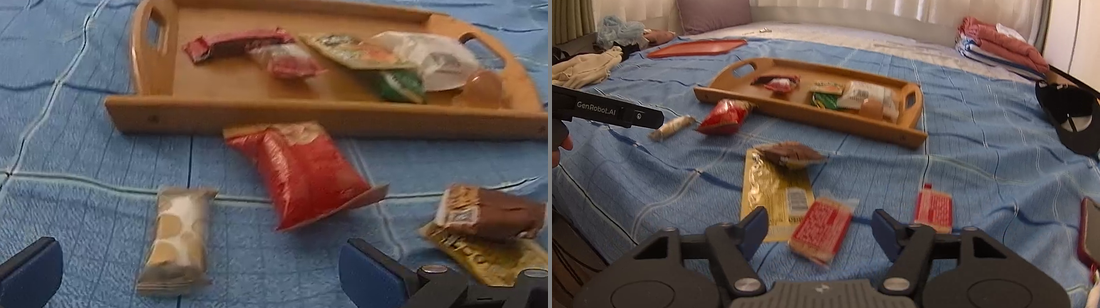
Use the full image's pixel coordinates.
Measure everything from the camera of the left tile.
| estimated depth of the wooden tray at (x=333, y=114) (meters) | 0.307 |
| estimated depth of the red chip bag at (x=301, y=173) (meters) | 0.237 |
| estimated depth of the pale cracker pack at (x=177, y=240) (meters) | 0.210 |
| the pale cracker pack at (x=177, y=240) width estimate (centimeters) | 2.5 |
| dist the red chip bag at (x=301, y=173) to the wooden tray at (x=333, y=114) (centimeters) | 8.5 |
